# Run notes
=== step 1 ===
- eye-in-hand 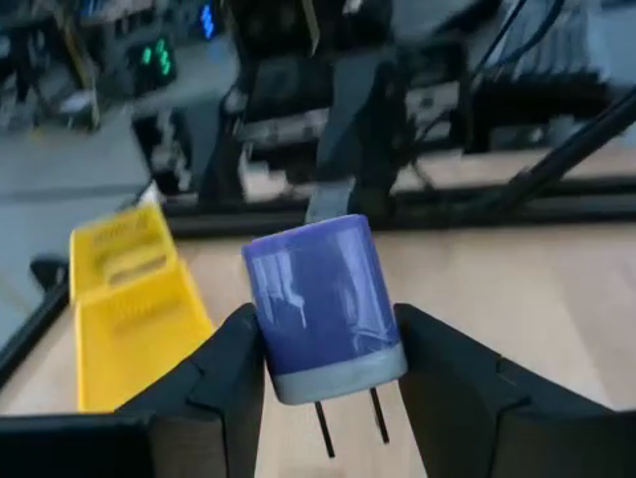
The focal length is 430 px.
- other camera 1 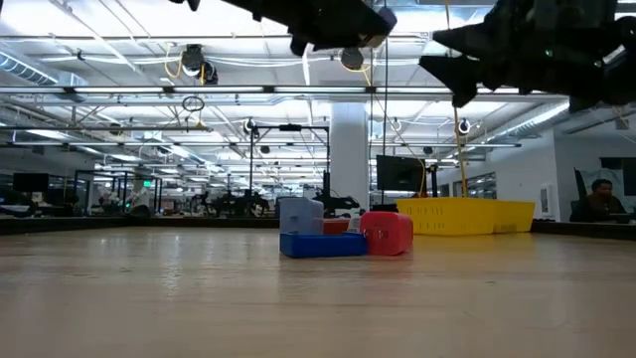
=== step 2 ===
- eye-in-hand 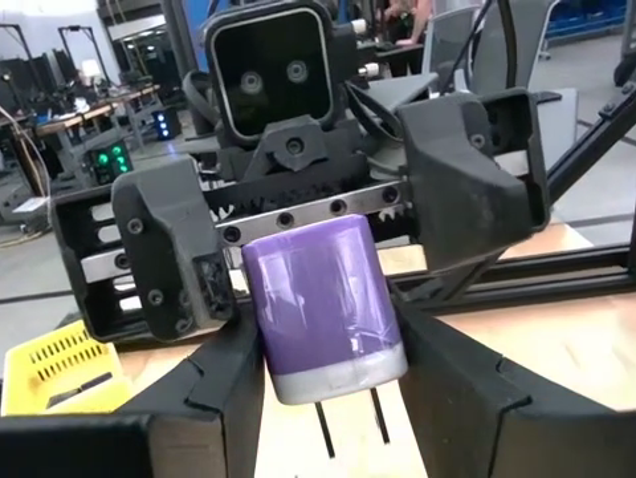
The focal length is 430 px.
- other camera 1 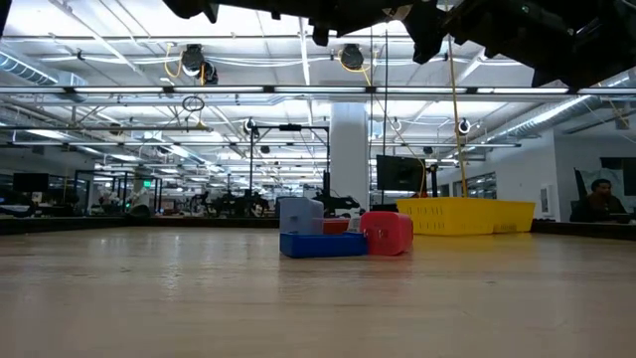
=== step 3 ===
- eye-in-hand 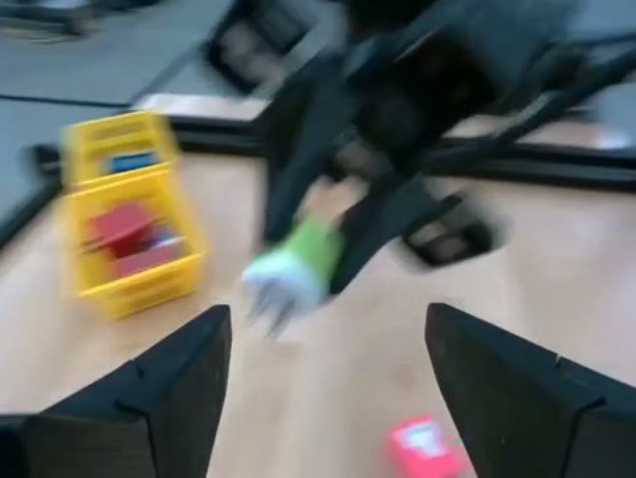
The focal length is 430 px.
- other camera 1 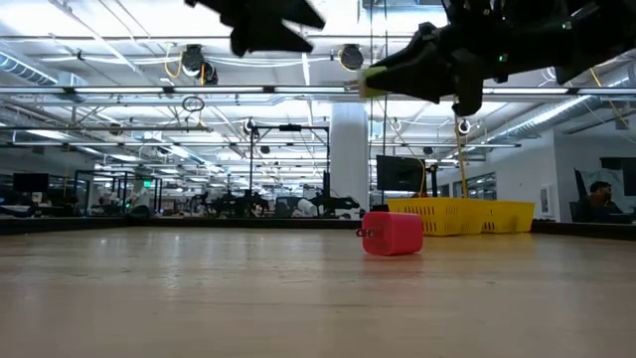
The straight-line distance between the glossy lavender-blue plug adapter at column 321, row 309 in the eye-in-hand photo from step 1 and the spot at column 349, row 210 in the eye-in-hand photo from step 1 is 0.44 m.
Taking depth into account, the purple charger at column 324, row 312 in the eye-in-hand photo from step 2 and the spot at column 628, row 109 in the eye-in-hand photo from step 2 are 0.45 m apart.
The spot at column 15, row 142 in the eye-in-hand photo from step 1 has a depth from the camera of 3.90 m.
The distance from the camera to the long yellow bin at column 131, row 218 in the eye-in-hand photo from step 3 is 0.40 m.
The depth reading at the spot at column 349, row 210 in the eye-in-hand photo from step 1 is 0.52 m.
